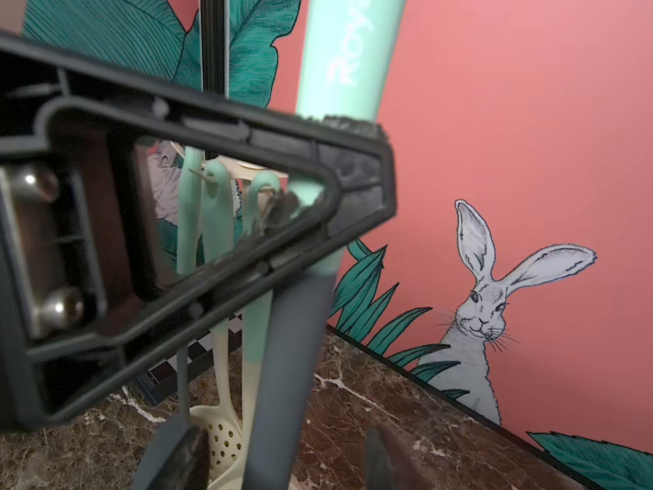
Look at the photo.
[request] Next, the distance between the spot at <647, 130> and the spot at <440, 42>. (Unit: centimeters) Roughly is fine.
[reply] ~23 cm.
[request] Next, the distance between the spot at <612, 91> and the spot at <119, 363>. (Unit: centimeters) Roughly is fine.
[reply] ~52 cm.
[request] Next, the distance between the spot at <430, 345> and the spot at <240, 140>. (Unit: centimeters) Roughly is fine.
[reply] ~62 cm.
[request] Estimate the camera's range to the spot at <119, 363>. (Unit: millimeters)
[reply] ~62 mm.
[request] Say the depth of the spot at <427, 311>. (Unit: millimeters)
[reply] ~610 mm.
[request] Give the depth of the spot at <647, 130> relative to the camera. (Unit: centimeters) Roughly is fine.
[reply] ~41 cm.
